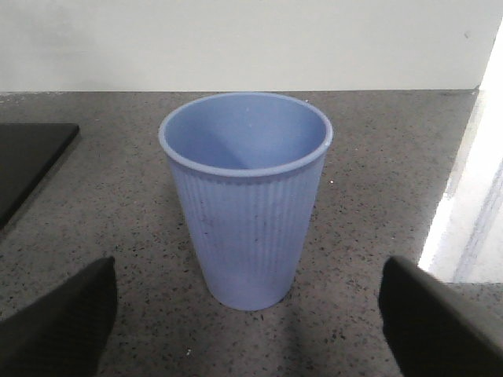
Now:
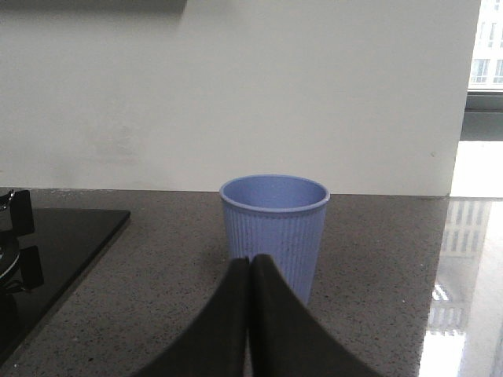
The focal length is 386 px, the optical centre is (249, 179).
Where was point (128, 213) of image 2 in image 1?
[76, 128]
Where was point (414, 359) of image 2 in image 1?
hidden
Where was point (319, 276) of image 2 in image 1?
[314, 217]
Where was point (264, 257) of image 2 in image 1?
on the gripper
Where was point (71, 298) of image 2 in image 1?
out of view
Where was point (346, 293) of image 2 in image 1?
[348, 242]
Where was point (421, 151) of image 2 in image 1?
[453, 31]
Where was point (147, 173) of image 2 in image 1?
[101, 70]
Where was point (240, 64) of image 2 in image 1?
out of view
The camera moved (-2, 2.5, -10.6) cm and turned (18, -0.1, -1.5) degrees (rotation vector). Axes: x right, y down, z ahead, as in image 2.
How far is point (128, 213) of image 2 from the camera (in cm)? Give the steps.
Same point in image 1: (76, 128)
Lens distortion: small
Corrected for the turn = (76, 128) rotated by (-18, 0.1, 1.5) degrees = (76, 246)
Disparity in x = 76 - 128 = -52 px
Pixels from centre = 76 - 249 = -173 px
Depth = (focal length × move right - pixels from centre × move ahead) / disparity = (386 × (-2) - (-173) × (-10.6)) / (-52) = (-772 - 1833.8) / (-52) = -2605.8 / (-52) = 50.1 cm
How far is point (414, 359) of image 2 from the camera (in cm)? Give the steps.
Same point in image 1: hidden, so can't triangulate
Estimated depth ≈ 27.7 cm
